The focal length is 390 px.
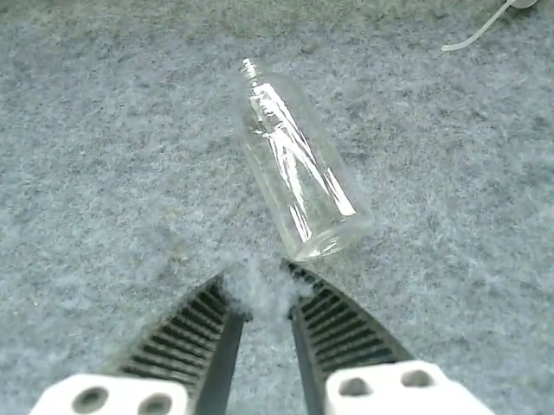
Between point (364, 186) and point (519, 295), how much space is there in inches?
3.45

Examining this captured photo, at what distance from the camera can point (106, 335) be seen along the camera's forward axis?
0.593 feet

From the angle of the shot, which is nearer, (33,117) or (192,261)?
(192,261)

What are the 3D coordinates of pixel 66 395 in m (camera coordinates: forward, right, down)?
(0.071, -0.038, 0.034)

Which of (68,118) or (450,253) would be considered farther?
(68,118)

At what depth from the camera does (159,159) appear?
0.218 metres

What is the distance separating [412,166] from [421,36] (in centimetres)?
9.6

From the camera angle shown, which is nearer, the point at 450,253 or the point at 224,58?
the point at 450,253

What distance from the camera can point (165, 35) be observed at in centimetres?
25.8

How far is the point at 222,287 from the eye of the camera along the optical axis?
11.7 centimetres

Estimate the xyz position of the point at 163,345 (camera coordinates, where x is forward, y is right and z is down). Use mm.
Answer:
(92, -27, 32)

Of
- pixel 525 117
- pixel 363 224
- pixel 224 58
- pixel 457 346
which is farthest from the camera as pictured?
pixel 224 58

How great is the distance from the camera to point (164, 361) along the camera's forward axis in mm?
87

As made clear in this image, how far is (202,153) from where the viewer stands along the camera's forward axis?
21.9 cm

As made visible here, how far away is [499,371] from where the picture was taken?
0.553ft

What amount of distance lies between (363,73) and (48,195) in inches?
7.64

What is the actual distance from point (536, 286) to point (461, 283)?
0.034 m

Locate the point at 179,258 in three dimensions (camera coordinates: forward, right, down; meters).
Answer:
(0.194, -0.048, 0.025)

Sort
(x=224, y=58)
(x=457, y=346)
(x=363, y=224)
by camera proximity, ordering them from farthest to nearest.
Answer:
(x=224, y=58)
(x=363, y=224)
(x=457, y=346)

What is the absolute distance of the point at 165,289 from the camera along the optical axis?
0.617 ft

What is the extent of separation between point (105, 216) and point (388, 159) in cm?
15.4

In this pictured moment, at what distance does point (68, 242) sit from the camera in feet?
0.657

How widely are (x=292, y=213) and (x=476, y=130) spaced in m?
0.115
